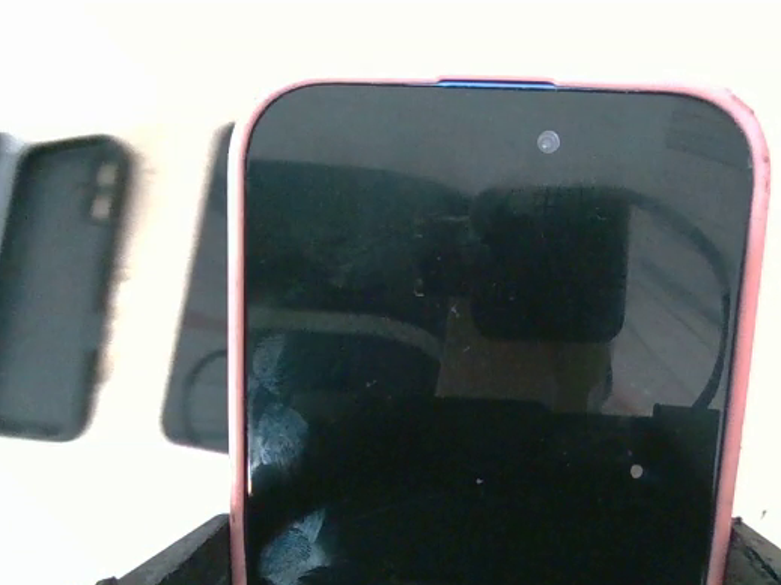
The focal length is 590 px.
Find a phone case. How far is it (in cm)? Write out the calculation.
Location: (56, 250)
Edges: (27, 437), (75, 138)
Span in pixels = sqrt((75 - 27)^2 + (437 - 138)^2) = 303 px
Real span: about 15.3 cm
Depth = focal length * real span / span in pixels = 590 * 15.3 / 303 = 29.8 cm
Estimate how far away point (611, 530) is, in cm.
8.3
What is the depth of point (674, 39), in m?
0.23
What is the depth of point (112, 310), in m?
0.28
